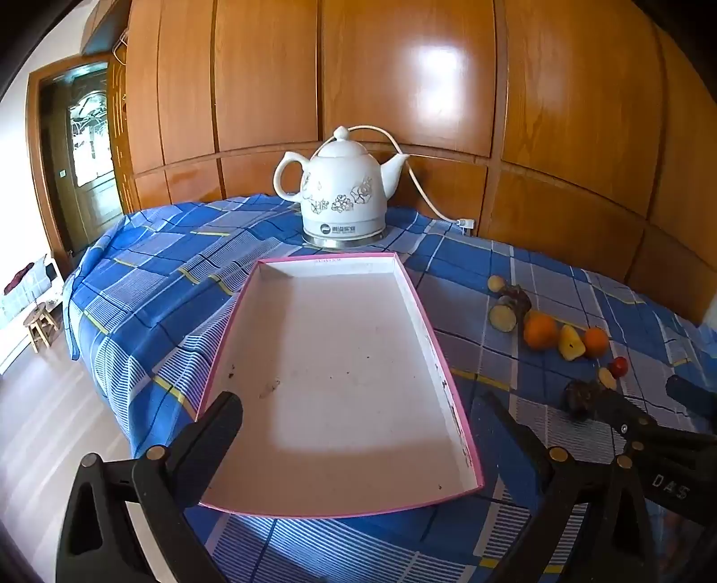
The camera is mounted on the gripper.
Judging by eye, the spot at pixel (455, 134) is 428 millimetres from the camera.
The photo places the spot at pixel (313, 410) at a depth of 206 millimetres.
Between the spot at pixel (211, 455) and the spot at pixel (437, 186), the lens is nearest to the spot at pixel (211, 455).
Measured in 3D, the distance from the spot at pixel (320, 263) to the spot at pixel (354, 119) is 380 millimetres.
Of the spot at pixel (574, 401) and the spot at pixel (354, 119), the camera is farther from the spot at pixel (354, 119).
